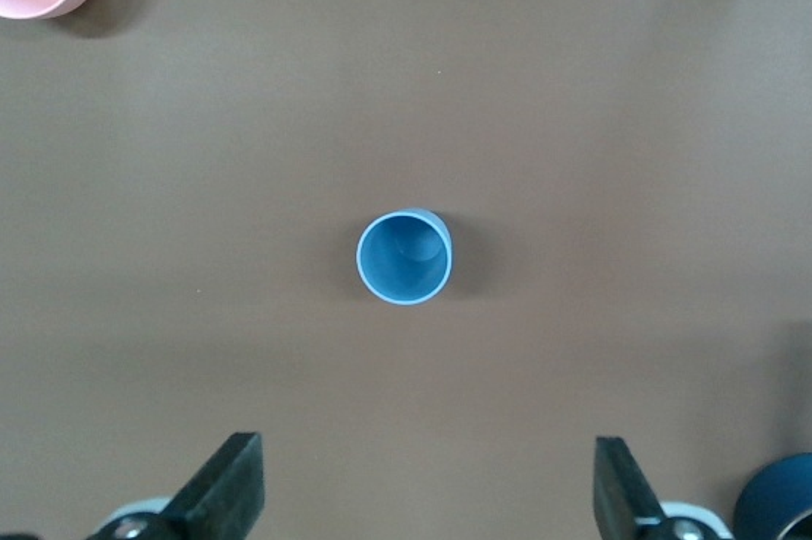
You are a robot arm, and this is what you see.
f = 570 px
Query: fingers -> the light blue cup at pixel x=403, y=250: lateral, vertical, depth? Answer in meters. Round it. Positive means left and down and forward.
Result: +0.05, -0.01, +0.41
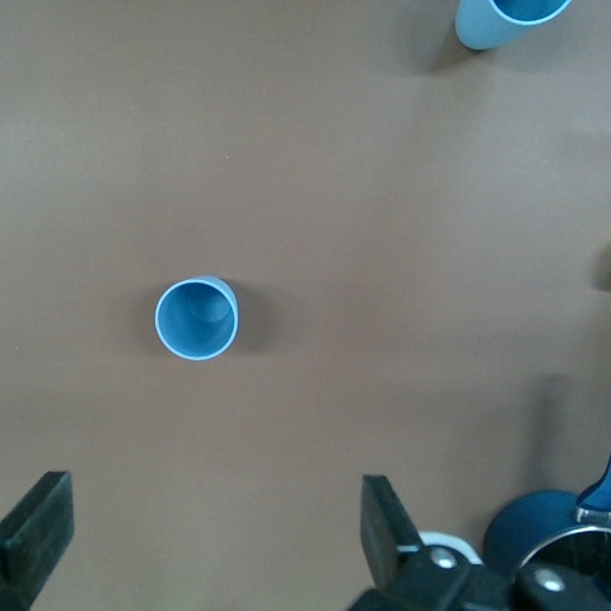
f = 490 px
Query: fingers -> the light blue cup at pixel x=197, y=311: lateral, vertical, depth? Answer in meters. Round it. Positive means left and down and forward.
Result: +0.05, -0.01, +0.41
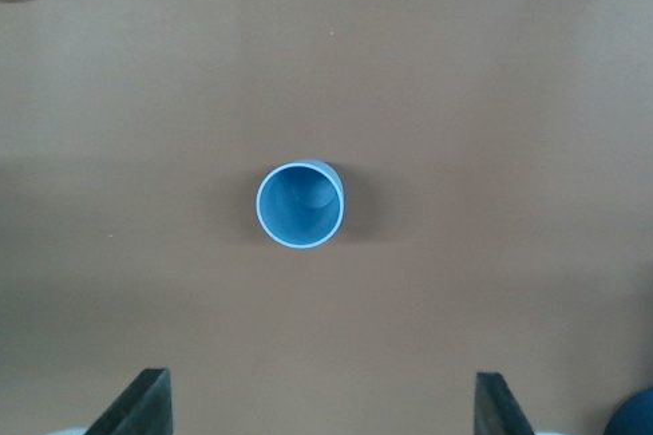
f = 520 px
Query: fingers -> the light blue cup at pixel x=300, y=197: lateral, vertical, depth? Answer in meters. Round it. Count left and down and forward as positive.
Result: +0.05, -0.01, +0.41
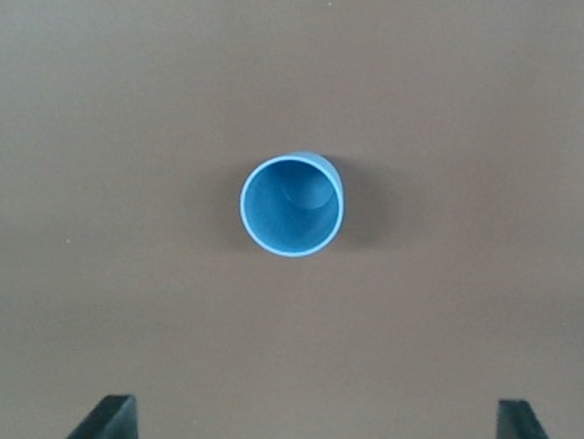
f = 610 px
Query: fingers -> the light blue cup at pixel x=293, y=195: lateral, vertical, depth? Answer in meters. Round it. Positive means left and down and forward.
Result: +0.05, -0.01, +0.41
